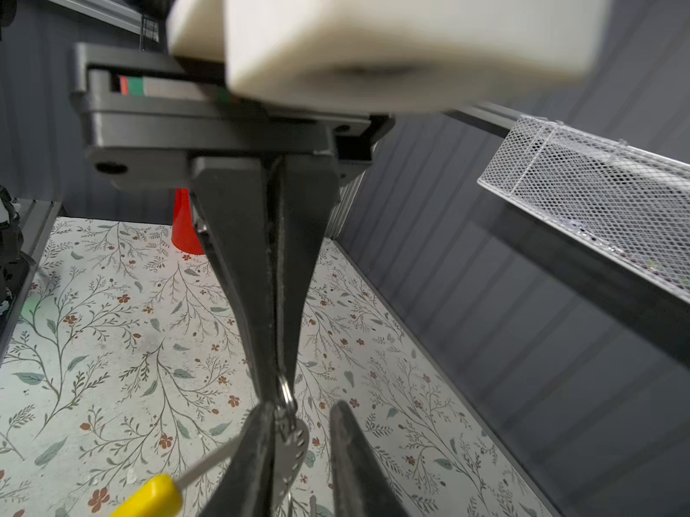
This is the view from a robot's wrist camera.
Estimate depth: pixel (531, 369). Round it. Answer in a sentence.
Answer: I'd say 22 in.
Estimate the real-world distance between pixel (489, 342) and pixel (580, 189). Round it. Tell me briefly.
Answer: ~12 in
is pixel (580, 189) closer than 7 in to the camera
Answer yes or no.
Answer: no
what depth is pixel (594, 203) at
Round it. Tell me briefly.
Answer: Somewhere near 17 in.
If you measured straight from pixel (531, 369) to pixel (594, 203) with a ruler, what would you get? Round it. Tell me briefly.
Answer: Around 11 in, point to point.
Would you say pixel (489, 342) sits under 53 in away from the camera? Answer yes or no.
Answer: yes
